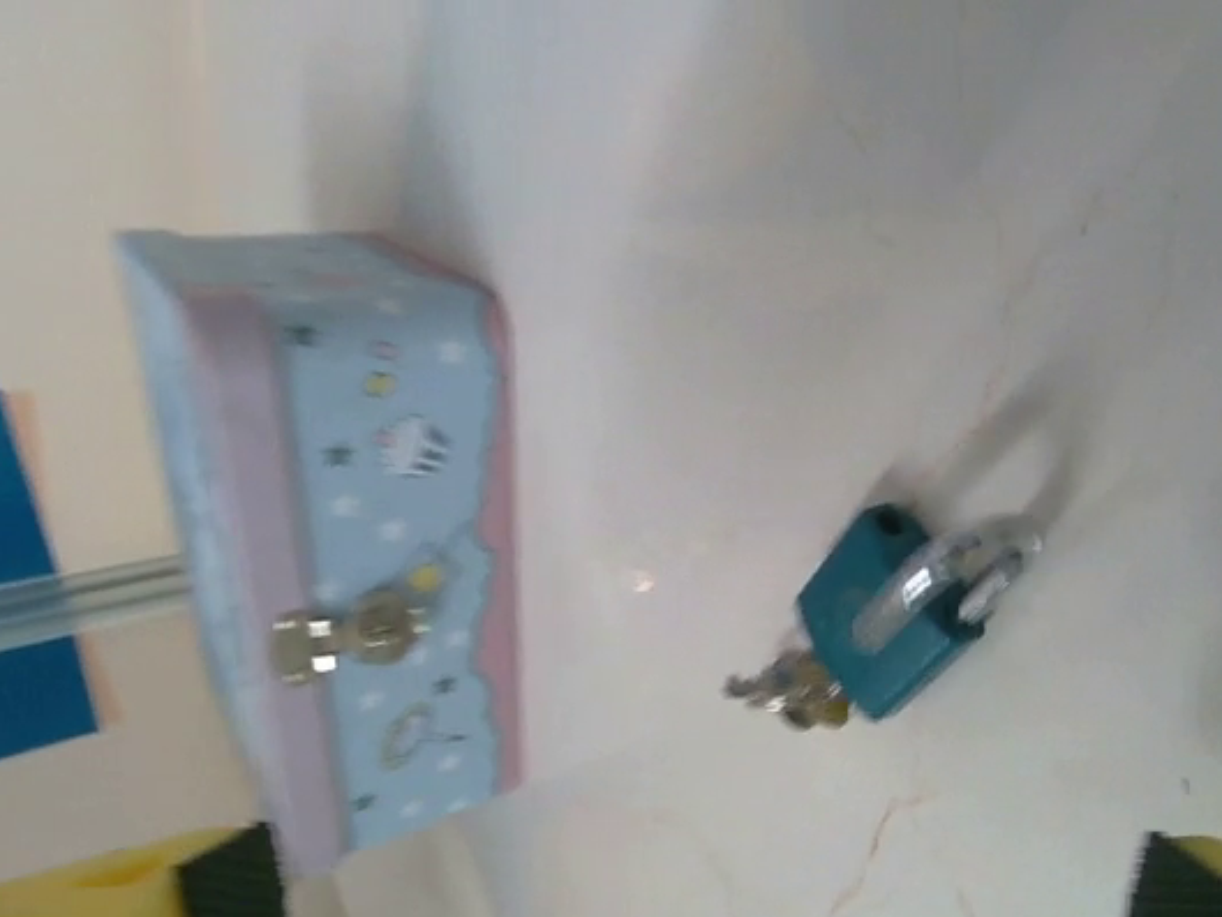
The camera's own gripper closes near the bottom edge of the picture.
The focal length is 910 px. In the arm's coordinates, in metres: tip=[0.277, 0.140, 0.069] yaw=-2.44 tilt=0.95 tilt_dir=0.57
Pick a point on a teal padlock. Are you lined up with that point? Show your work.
Teal padlock: at (885, 627)
Going straight down, the gripper lands at: (1044, 715)
Error right in the picture ≈ -0.017 m
Error up in the picture ≈ 0.011 m
Picture right, in the arm's axes = (cos(yaw), sin(yaw)) = (cos(-2.44), sin(-2.44)) = (-0.764, -0.645)
Picture up, in the arm's axes = (-sin(yaw), cos(yaw)) = (0.645, -0.764)
Move = error right × picture right + error up × picture up = -0.017 × (-0.764, -0.645) + 0.011 × (0.645, -0.764) = (0.020, 0.003) m
Target = tip + move = (0.277, 0.140) + (0.020, 0.003) = (0.297, 0.143) m
Distance to move = √(0.020² + 0.003²) = 0.02022 m
Lined up (within 0.02 m)? 0.02022 ≥ 0.02, so no
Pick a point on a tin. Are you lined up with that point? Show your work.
Tin: at (373, 543)
Going straight down, the gripper lands at: (1044, 715)
Error right in the picture ≈ -0.174 m
Error up in the picture ≈ -0.017 m, ignoring height (the point only appears above the landing spot because of the viewpoint)
Picture right, in the arm's axes = (cos(yaw), sin(yaw)) = (cos(-2.44), sin(-2.44)) = (-0.764, -0.645)
Picture up, in the arm's axes = (-sin(yaw), cos(yaw)) = (0.645, -0.764)
Move = error right × picture right + error up × picture up = -0.174 × (-0.764, -0.645) + (-0.017) × (0.645, -0.764) = (0.122, 0.125) m
Target = tip + move = (0.277, 0.140) + (0.122, 0.125) = (0.399, 0.265) m
Distance to move = √(0.122² + 0.125²) = 0.175 m
Lined up (within 0.02 m)? 0.175 ≥ 0.02, so no
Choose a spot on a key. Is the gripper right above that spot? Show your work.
Key: at (786, 684)
Going straight down, the gripper lands at: (1044, 715)
Error right in the picture ≈ -0.052 m
Error up in the picture ≈ -0.019 m, ignoring height (the point only appears above the landing spot because of the viewpoint)
Picture right, in the arm's axes = (cos(yaw), sin(yaw)) = (cos(-2.44), sin(-2.44)) = (-0.764, -0.645)
Picture up, in the arm's axes = (-sin(yaw), cos(yaw)) = (0.645, -0.764)
Move = error right × picture right + error up × picture up = -0.052 × (-0.764, -0.645) + (-0.019) × (0.645, -0.764) = (0.027, 0.048) m
Target = tip + move = (0.277, 0.140) + (0.027, 0.048) = (0.304, 0.188) m
Distance to move = √(0.027² + 0.048²) = 0.055 m
Lined up (within 0.02 m)? 0.055 ≥ 0.02, so no
